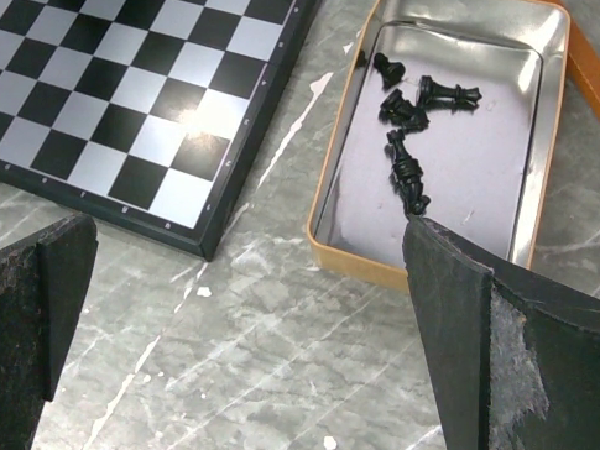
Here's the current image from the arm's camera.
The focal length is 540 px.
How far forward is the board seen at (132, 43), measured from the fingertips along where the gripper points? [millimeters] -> About 243 mm along the axis.
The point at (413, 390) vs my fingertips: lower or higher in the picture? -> The point at (413, 390) is lower in the picture.
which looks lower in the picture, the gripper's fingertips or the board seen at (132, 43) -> The gripper's fingertips are lower in the picture.
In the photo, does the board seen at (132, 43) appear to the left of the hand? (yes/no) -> Yes
